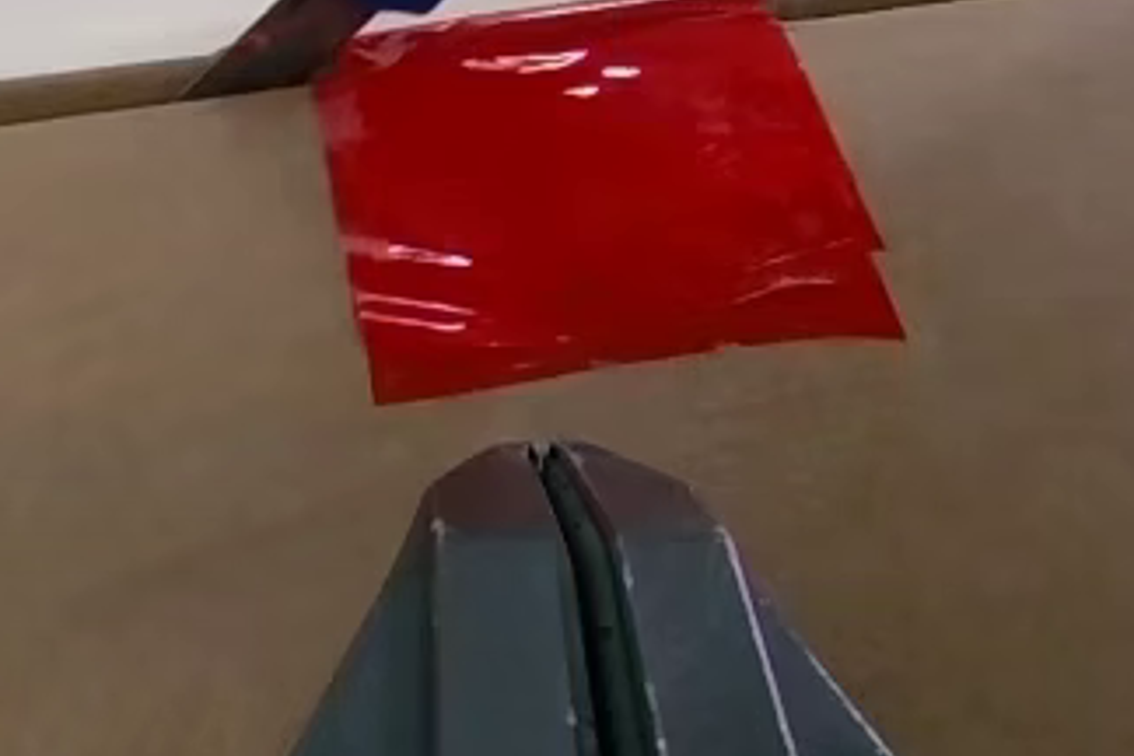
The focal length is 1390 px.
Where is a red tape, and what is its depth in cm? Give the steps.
Position in the image: (603, 183)
Edges: (341, 221), (844, 157)
Size in pixels = √((844 − 341)² + (221 − 157)²) = 507 px
Real size ≈ 4.8 cm
Distance from the camera = focal length × real size / size in pixels = 1390 × 4.8 / 507 = 13.2 cm
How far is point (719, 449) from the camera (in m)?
0.11
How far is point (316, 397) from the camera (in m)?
0.12
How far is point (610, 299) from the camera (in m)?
0.12
